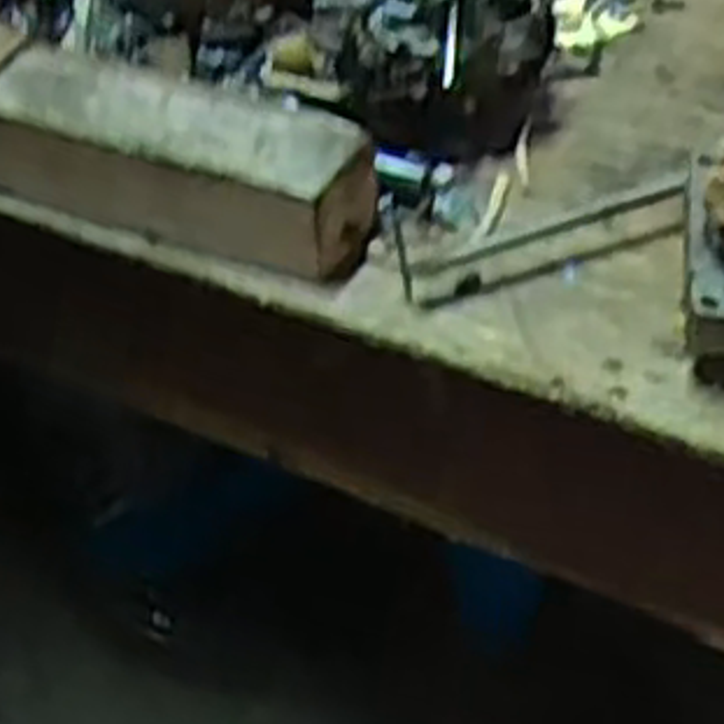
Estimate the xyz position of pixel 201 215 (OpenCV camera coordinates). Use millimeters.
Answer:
(-50, -45, 459)

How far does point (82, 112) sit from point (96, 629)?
0.351m

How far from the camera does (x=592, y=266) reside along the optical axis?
467 mm

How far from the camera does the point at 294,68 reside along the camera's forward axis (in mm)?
532

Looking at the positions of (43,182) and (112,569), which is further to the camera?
(112,569)

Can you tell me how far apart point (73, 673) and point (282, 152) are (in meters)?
0.379

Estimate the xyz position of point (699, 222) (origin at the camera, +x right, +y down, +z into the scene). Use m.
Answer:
(0.096, -0.039, 0.428)

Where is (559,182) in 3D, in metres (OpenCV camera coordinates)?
(0.066, -0.060, 0.502)

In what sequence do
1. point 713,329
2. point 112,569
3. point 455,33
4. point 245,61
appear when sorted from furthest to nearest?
1. point 112,569
2. point 245,61
3. point 455,33
4. point 713,329

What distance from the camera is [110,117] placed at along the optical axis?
46.6 cm

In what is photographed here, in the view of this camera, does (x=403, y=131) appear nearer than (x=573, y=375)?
No

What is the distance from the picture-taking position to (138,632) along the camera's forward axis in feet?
2.422

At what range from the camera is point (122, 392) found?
55.0 centimetres

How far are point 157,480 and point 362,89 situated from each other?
1.013 ft

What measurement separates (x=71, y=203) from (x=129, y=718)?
1.084 ft

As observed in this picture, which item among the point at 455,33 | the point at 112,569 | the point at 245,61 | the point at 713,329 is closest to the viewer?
the point at 713,329

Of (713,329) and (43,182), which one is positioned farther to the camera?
(43,182)

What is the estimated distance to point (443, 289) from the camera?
0.459 meters

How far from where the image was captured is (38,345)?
55.4 centimetres

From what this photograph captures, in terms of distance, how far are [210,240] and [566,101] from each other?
14.6cm

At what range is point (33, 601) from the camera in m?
0.744

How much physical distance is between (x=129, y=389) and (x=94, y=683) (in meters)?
0.244

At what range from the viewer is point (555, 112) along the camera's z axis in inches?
20.79
